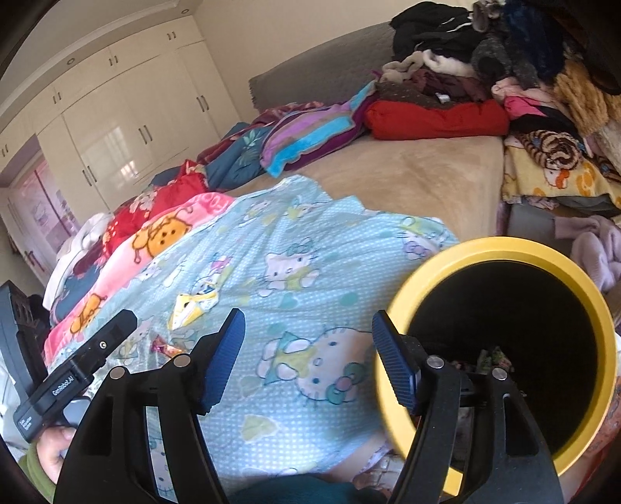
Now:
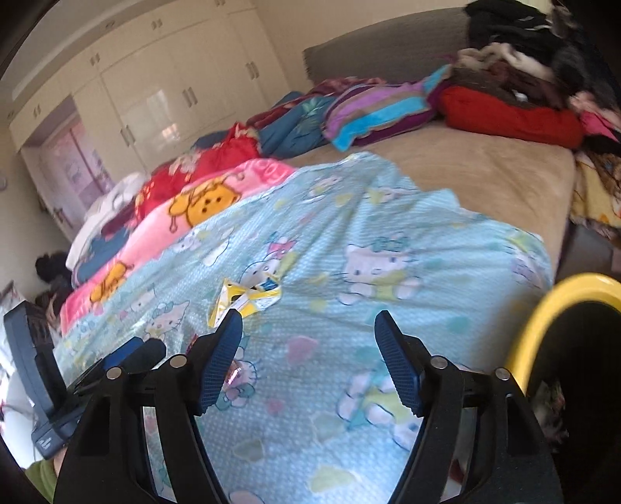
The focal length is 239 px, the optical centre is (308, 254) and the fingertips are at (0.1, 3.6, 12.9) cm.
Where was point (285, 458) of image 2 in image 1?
[222, 413]
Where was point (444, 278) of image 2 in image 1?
[338, 266]
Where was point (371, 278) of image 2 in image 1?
[285, 276]
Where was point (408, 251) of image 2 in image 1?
[312, 250]
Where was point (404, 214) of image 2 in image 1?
[313, 223]
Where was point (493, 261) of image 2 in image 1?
[382, 246]
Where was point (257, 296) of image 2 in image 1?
[199, 299]
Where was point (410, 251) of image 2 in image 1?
[314, 250]
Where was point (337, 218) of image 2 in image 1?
[262, 235]
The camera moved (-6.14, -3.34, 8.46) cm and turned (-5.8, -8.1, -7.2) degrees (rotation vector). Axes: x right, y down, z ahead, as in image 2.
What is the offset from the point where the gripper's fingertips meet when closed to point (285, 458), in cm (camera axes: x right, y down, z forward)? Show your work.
In image 1: (222, 413)
Lens distortion: too large to triangulate
Depth ~ 14.4 cm
Right of the camera ~ -1.9 cm
Down from the camera ~ 17.1 cm
Offset = (right, down, depth) - fingertips = (-1.9, 17.1, 14.4) - (0.1, 3.6, 12.9) = (-2.0, 13.5, 1.5) cm
Would the fingertips close on that exact spot? no
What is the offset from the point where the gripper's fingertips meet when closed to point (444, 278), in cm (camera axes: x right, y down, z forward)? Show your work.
In image 1: (338, 266)
Lens distortion: too large to triangulate
Depth ~ 22.4 cm
Right of the camera ~ 14.5 cm
Down from the camera ~ 2.6 cm
Offset = (right, down, depth) - fingertips = (14.5, 2.6, 22.4) - (0.1, 3.6, 12.9) = (14.4, -1.0, 9.5) cm
Would the fingertips close on that exact spot? no
